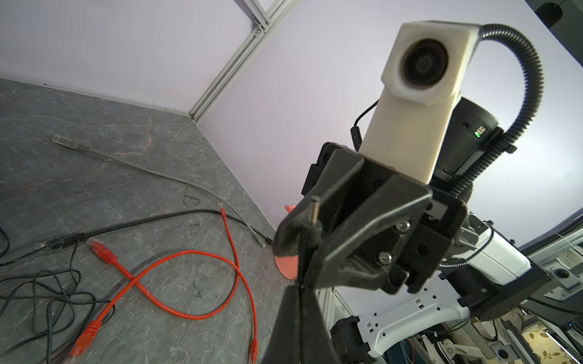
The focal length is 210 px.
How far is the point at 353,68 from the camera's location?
0.65 meters

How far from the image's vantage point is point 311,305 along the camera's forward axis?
0.08 meters

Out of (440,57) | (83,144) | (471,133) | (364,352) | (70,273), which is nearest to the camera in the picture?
(440,57)

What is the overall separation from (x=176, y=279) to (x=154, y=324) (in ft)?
0.22

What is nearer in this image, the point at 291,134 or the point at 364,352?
the point at 364,352

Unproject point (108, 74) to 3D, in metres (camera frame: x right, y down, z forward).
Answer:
(-0.419, -0.230, 0.477)

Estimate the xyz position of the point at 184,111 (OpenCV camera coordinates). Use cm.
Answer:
(-38.5, -23.9, 74.8)

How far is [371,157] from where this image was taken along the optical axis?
0.452 feet

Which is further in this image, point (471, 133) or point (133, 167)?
point (133, 167)

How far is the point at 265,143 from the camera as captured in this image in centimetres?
74.7

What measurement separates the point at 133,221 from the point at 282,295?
367mm

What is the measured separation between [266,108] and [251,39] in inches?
8.44

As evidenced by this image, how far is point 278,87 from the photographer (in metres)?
0.72

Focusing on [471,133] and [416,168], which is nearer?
[416,168]

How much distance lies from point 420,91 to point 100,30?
587mm

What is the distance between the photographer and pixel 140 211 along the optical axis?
0.38 meters

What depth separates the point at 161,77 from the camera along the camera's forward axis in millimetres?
580

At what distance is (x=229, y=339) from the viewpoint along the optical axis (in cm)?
36.5

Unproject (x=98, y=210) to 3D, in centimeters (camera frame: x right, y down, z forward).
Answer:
(-30.4, 4.2, 33.1)

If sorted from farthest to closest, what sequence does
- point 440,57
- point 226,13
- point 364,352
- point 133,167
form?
point 226,13 → point 133,167 → point 364,352 → point 440,57

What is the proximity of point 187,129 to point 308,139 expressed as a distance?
15.66 inches

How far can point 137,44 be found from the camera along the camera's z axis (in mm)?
476

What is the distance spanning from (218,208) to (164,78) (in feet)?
1.26
